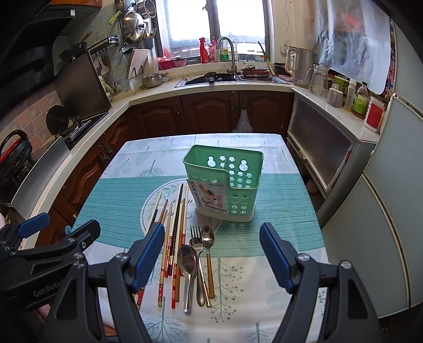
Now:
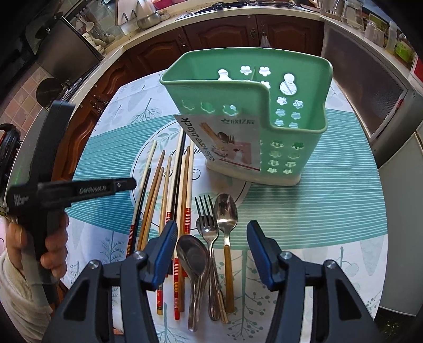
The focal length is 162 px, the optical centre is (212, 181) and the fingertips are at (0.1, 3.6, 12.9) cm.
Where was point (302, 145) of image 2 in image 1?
[247, 196]
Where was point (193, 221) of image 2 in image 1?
[187, 241]
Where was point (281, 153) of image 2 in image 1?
[237, 201]
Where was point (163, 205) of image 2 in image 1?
[166, 232]
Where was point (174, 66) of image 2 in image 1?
[188, 153]
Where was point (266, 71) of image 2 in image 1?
[232, 159]
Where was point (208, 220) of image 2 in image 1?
[196, 240]
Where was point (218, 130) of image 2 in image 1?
[207, 189]
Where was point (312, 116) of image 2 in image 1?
[257, 181]
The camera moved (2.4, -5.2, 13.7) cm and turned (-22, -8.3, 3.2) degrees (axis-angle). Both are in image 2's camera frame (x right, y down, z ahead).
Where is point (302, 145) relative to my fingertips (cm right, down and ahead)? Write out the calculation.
In image 1: (247, 196)
Lens distortion: too large to triangulate
Estimated depth ~ 11.6 cm
Right of the camera ~ 7.4 cm
Down from the camera ~ -3.0 cm
From the fingertips = (right, down, depth) - fingertips = (7.4, -3.0, 11.6) - (0.1, 3.6, 12.9) = (7.3, -6.6, -1.3) cm
Is that point where the fingertips would close? no
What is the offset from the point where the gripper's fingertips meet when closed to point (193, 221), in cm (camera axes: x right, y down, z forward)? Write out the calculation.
In image 1: (187, 241)
Lens distortion: too large to triangulate
Estimated depth ~ 20.3 cm
Right of the camera = (x - centre x) * depth / focal length = (193 - 212) * 20.3 / 162 = -2.4 cm
Down from the camera = (y - centre y) * depth / focal length = (221 - 181) * 20.3 / 162 = 5.0 cm
From the fingertips = (right, down, depth) - fingertips = (-2.4, 5.0, 20.3) - (0.1, 3.6, 12.9) = (-2.5, 1.4, 7.4) cm
Is that point where the fingertips would close? no
